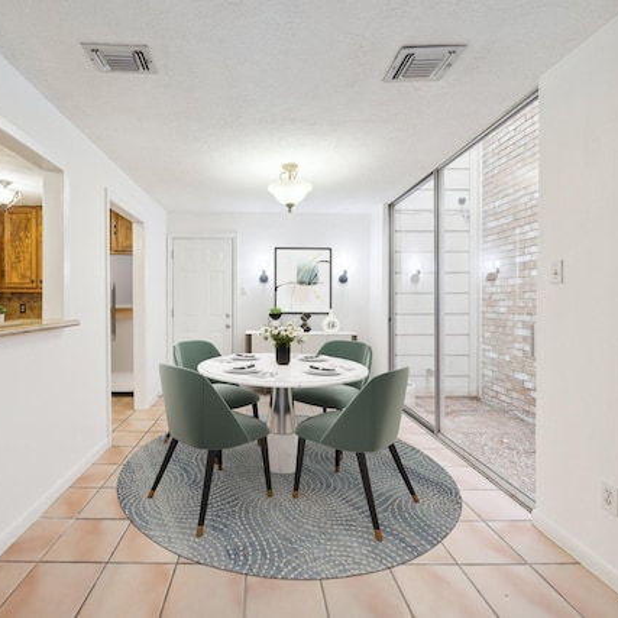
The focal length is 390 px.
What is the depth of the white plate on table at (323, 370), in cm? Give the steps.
Edge pixels: (307, 370), (340, 372)
True size ~ 21.0 cm
Size in the image = sqrt((340 - 307)**2 + (372 - 370)**2) = 33 px
Depth = focal length * true size / size in the image = 390 * 21.0 / 33 = 248.2 cm
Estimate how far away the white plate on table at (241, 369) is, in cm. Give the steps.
Edge pixels: (227, 370), (258, 368)
True size ~ 20.1 cm
Size in the image = sqrt((258 - 227)**2 + (370 - 368)**2) = 31 px
Depth = focal length * true size / size in the image = 390 * 20.1 / 31 = 252.9 cm
